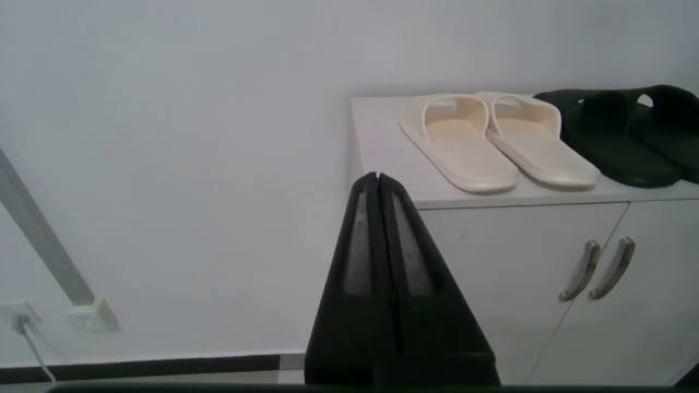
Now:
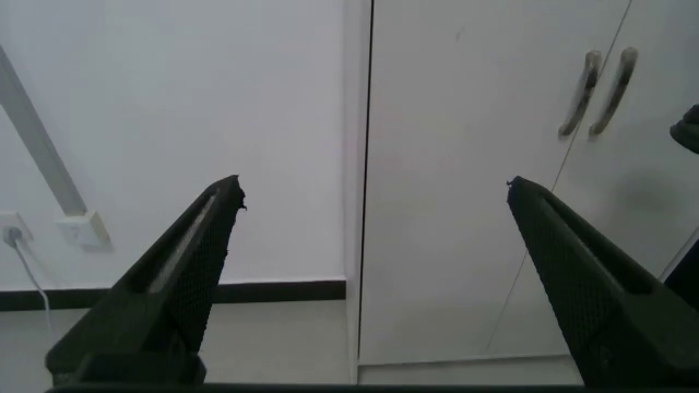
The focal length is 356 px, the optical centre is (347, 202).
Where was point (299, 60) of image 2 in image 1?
[303, 172]
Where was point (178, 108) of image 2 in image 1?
[183, 214]
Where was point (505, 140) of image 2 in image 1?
[506, 305]
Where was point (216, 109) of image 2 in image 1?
[221, 214]
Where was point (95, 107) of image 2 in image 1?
[101, 215]
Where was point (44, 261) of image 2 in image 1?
[52, 341]
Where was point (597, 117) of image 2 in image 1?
[596, 285]
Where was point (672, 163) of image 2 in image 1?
[668, 311]
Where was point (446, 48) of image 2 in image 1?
[451, 249]
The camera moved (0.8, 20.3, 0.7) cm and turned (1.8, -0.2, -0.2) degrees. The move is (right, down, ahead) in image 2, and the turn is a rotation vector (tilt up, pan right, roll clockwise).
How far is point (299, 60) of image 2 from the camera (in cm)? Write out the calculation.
In image 1: (303, 172)
Lens distortion: small
Without the rotation = (303, 172) rotated by (-1.8, 0.2, 0.2) degrees = (304, 183)
Shift in y = 183 - 60 = 123 px
Pixels from centre = 183 - 202 = -19 px
Depth = (focal length × move down - pixels from centre × move ahead) / shift = (356 × 20.3 - (-19) × 0.7) / 123 = (7226.8 - (-13.3)) / 123 = 7240.1 / 123 = 58.9 cm
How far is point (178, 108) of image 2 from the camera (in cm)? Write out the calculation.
In image 1: (183, 214)
Lens distortion: small
Without the rotation = (183, 214) rotated by (-1.8, 0.2, 0.2) degrees = (184, 225)
Shift in y = 225 - 108 = 117 px
Pixels from centre = 225 - 202 = 23 px
Depth = (focal length × move down - pixels from centre × move ahead) / shift = (356 × 20.3 - 23 × 0.7) / 117 = (7226.8 - 16.1) / 117 = 7210.7 / 117 = 61.6 cm
